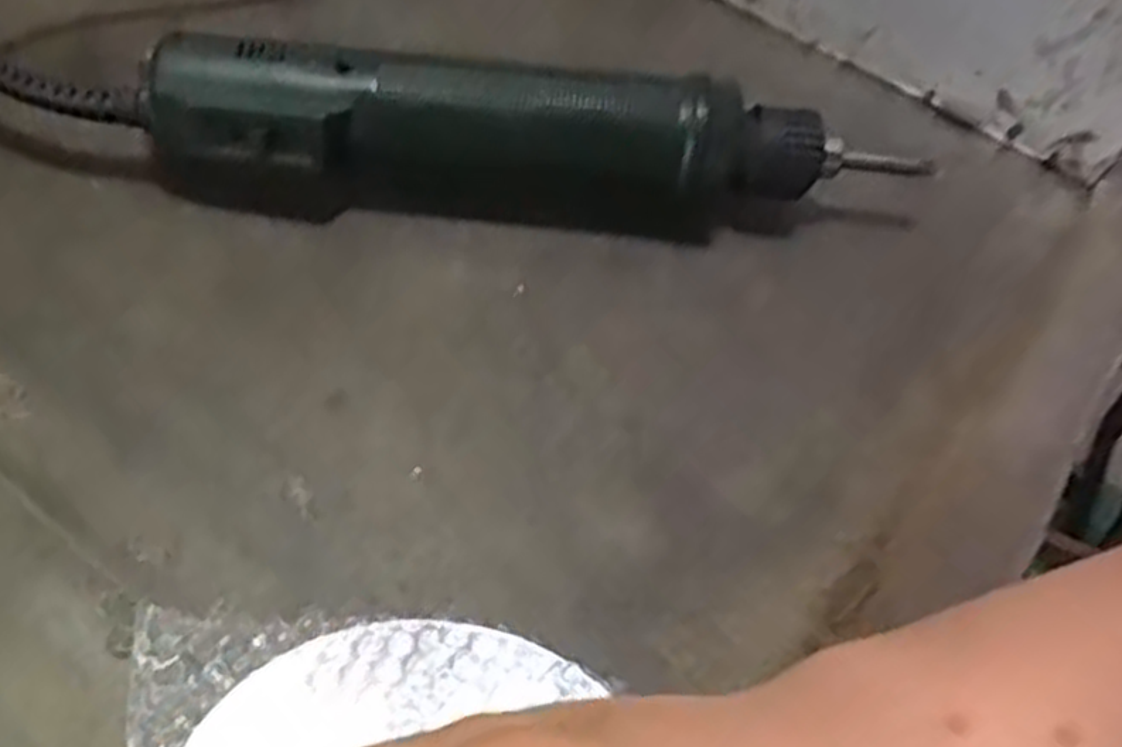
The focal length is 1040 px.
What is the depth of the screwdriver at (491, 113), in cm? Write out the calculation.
Edge pixels: (141, 94), (930, 163)
Real size parallel to the image plane ≈ 25.7 cm
Size in pixels = sqrt((930 - 141)^2 + (163 - 94)^2) = 792 px
Distance = focal length * real size / size in pixels = 1040 * 25.7 / 792 = 33.7 cm
